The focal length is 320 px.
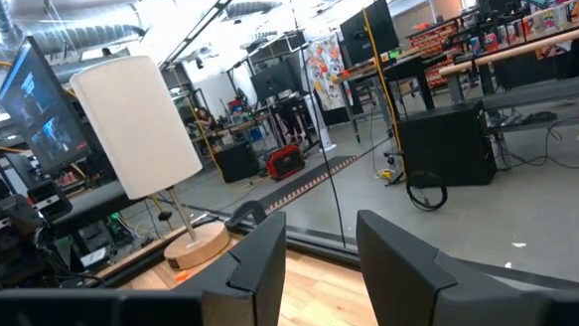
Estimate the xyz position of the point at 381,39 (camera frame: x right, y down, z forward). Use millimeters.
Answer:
(727, -972, 2520)

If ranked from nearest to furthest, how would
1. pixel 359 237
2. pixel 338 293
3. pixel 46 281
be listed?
pixel 359 237 → pixel 338 293 → pixel 46 281

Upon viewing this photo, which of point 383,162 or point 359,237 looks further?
point 383,162

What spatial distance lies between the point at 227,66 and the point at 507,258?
484.3 centimetres

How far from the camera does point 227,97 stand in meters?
5.40

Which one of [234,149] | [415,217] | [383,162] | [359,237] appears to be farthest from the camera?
[234,149]

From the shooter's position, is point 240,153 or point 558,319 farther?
point 240,153

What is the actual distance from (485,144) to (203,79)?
14.286 feet

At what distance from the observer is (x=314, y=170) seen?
4004 mm

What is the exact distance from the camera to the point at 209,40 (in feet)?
17.08

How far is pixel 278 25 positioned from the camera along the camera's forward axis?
17.738ft

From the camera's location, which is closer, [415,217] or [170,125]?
[170,125]

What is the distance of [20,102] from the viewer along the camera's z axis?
3.828ft

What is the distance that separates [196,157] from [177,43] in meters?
4.72

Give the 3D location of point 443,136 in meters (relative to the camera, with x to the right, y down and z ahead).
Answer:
(1.040, -0.177, 2.150)

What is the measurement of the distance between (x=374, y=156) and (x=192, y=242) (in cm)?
321.7

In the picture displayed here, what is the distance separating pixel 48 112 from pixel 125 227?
2.98 metres

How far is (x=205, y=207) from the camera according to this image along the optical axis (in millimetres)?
4038

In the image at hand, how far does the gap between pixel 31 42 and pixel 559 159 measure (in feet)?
9.20

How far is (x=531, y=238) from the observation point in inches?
59.05

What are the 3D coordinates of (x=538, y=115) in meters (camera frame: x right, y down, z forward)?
(1.761, -0.333, 2.224)

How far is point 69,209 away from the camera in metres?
0.55

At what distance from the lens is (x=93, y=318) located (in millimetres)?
35
